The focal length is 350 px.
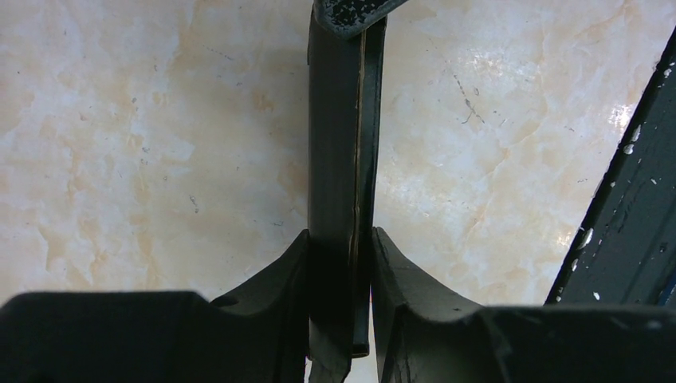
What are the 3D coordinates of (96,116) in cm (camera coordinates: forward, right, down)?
(19.5, -14.2, -4.3)

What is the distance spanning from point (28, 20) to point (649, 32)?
13.57 inches

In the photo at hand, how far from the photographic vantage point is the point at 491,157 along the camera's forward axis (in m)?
0.204

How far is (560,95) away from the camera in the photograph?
0.198m

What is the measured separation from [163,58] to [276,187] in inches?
3.74

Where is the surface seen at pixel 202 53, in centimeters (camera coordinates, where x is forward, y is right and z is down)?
(19.1, -7.9, -7.7)

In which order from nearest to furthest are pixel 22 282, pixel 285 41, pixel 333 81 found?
pixel 333 81 → pixel 285 41 → pixel 22 282

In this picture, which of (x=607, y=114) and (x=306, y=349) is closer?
(x=306, y=349)

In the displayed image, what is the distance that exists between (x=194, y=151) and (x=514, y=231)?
19.9 cm

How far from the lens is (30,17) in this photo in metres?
0.186

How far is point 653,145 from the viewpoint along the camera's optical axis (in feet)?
0.666

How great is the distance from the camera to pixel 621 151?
205 mm

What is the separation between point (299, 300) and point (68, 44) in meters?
0.199

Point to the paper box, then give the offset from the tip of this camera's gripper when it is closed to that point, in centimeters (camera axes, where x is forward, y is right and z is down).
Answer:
(335, 143), offset (-3.9, -0.3, -3.5)

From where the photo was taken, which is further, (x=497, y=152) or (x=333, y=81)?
(x=497, y=152)

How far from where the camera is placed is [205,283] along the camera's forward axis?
8.43 inches

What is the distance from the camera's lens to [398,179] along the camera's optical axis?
0.205 m

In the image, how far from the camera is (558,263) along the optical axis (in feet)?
0.711
